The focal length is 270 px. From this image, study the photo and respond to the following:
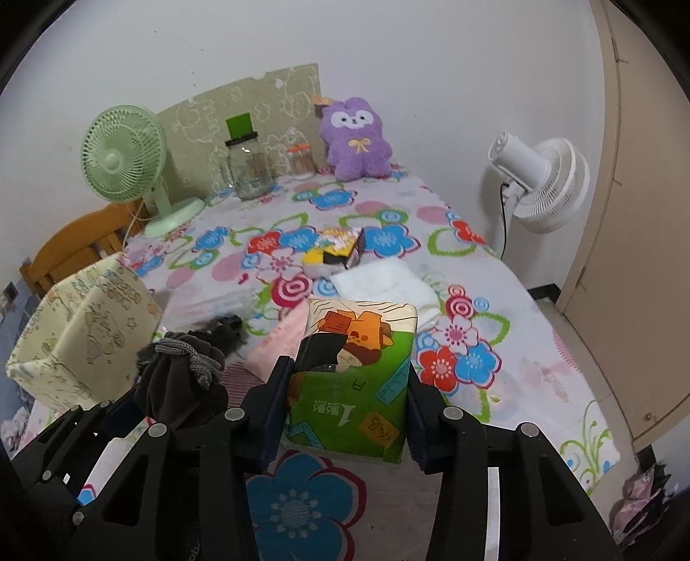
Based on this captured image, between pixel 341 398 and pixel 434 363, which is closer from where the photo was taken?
pixel 341 398

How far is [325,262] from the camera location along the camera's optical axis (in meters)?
0.262

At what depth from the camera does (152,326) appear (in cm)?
24.2

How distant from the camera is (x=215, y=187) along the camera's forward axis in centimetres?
61.5

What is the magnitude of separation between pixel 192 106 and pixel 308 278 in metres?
0.590

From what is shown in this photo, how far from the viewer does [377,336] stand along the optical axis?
109mm

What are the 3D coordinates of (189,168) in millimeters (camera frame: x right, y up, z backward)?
(-408, 341, -564)

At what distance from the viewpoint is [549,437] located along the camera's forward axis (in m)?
0.124

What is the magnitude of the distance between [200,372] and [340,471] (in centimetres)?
10.2

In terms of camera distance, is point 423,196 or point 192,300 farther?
point 423,196

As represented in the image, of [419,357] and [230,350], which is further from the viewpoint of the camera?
[230,350]

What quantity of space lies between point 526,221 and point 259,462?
28.56 inches

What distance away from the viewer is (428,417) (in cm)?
7.7

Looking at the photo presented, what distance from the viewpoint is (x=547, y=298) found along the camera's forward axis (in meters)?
1.100

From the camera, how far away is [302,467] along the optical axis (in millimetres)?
143

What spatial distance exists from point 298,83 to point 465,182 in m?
0.541

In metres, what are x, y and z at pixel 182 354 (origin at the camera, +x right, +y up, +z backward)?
(-0.084, -0.031, -0.118)

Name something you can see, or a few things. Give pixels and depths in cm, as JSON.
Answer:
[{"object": "green tissue pack", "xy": [354, 380], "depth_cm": 9.6}, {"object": "bench", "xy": [539, 358], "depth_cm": 17.0}]
